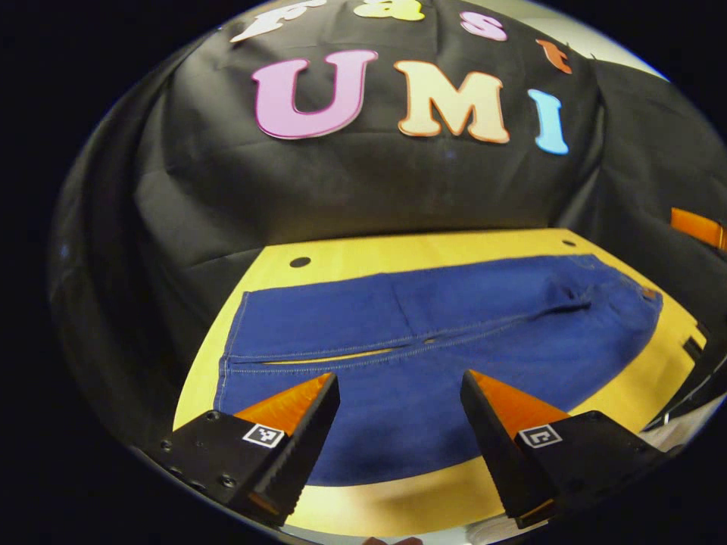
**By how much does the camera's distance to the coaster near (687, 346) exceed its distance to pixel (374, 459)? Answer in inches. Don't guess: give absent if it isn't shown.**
absent

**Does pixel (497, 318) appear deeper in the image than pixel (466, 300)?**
No.

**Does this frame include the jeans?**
Yes.

